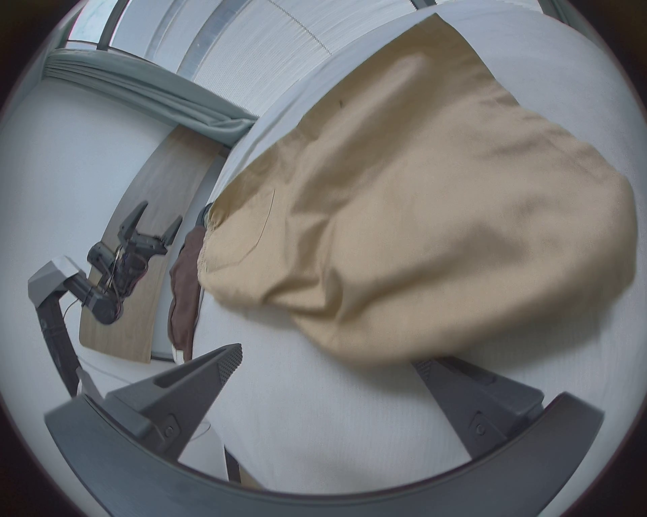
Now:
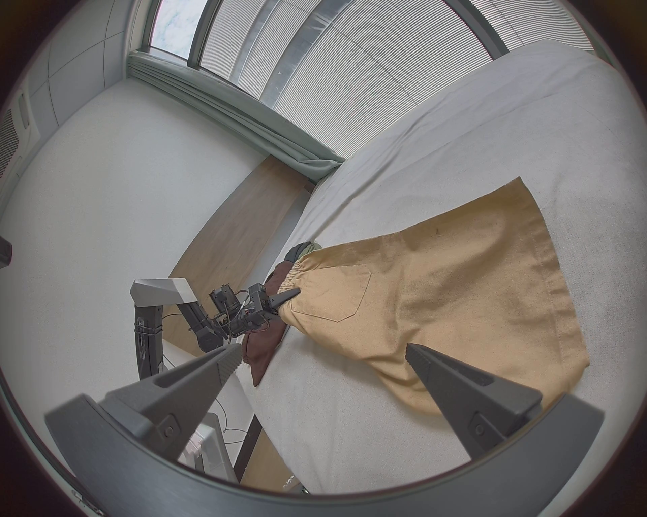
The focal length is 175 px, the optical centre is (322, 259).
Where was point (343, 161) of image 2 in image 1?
[257, 118]
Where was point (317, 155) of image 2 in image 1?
[229, 116]
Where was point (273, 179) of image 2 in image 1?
[183, 149]
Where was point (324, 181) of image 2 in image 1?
[238, 142]
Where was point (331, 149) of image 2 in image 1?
[246, 109]
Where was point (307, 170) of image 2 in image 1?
[219, 134]
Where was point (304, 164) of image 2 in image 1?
[215, 128]
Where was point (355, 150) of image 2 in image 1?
[270, 105]
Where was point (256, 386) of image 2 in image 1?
hidden
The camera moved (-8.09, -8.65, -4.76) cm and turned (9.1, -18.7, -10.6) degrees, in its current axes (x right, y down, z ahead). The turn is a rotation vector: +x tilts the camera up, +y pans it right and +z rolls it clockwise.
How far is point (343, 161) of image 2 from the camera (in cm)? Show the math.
In image 1: (257, 118)
Lens distortion: too large to triangulate
Estimated depth ≈ 119.5 cm
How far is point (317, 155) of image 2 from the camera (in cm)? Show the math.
In image 1: (229, 116)
Lens distortion: too large to triangulate
Estimated depth ≈ 119.3 cm
